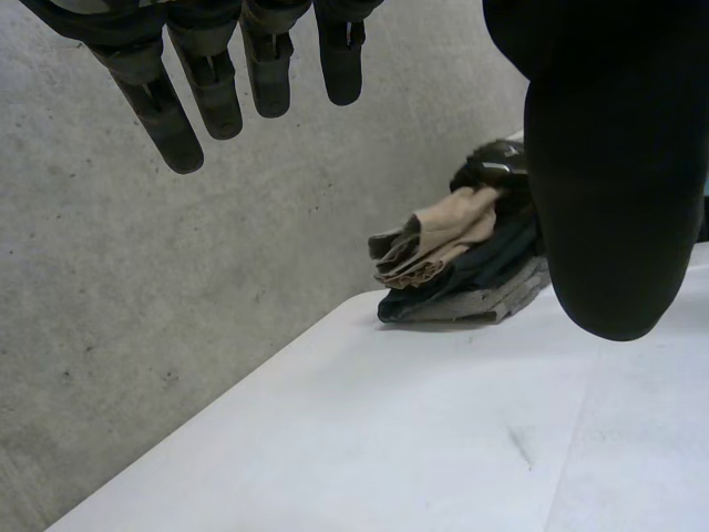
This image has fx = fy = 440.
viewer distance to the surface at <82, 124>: 60.8 cm
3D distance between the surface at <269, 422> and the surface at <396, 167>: 81.5 cm
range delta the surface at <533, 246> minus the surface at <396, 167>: -56.9 cm
